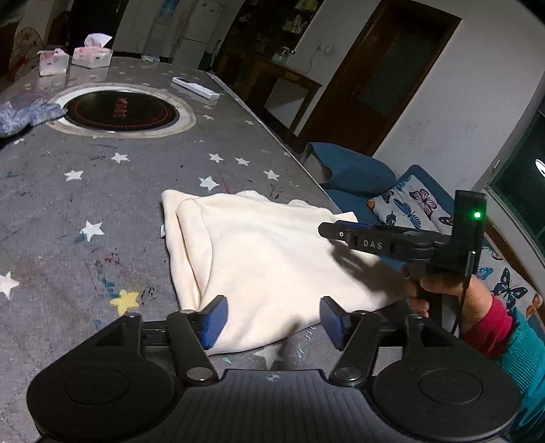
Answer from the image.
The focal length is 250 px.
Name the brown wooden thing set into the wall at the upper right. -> It is a door.
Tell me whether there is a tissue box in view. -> Yes, there are tissue boxes at the far end of the table.
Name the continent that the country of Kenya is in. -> Kenya is in Africa.
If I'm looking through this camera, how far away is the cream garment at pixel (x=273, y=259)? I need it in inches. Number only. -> 8.4
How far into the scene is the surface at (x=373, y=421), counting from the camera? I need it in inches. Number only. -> 1.6
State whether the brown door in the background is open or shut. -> The brown door is shut.
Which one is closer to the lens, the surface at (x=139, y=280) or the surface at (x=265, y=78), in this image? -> surface at (x=139, y=280)
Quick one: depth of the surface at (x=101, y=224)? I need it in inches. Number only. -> 7.3
